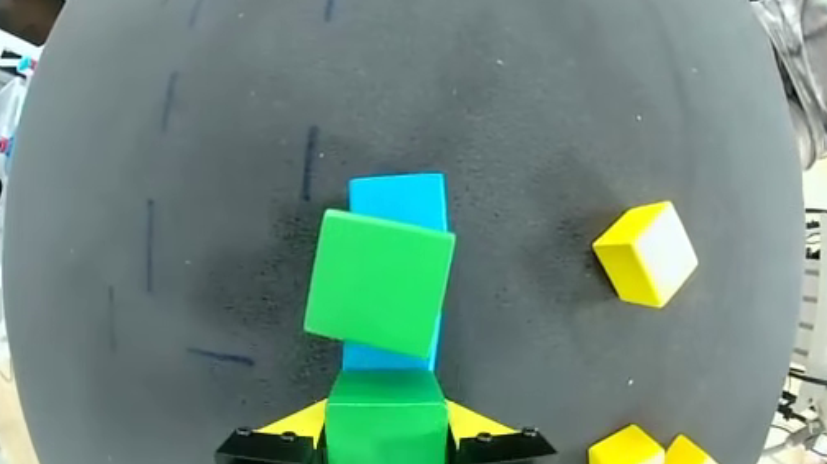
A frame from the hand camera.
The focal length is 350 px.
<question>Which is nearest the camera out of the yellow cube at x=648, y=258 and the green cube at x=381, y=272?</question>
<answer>Pretty sure it's the green cube.</answer>
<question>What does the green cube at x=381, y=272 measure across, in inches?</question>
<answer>Approximately 1.2 inches.</answer>
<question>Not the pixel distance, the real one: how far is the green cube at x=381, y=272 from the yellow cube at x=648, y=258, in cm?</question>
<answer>Close to 10.0 centimetres.</answer>
